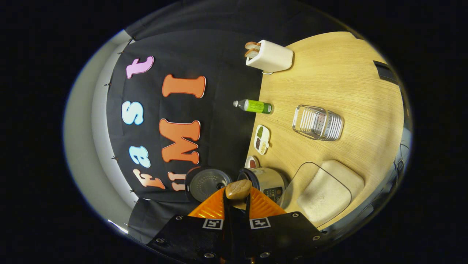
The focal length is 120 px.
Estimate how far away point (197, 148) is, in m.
0.849
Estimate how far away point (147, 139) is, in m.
0.740
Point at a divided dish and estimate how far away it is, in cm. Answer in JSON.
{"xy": [261, 138], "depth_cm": 68.7}
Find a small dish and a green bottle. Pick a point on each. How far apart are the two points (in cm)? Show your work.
Small dish: at (251, 162), depth ≈ 78.4 cm
Green bottle: at (254, 106), depth ≈ 55.7 cm
Difference in the image plane ≈ 37.4 cm
Depth difference = 78.4 − 55.7 = 22.7 cm
Straight-line distance = √(difference in the image plane² + depth difference²) = √(37.4² + 22.7²) = 43.7 cm
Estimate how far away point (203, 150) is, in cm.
86.5
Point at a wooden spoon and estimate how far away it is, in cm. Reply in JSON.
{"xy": [238, 189], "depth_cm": 11.4}
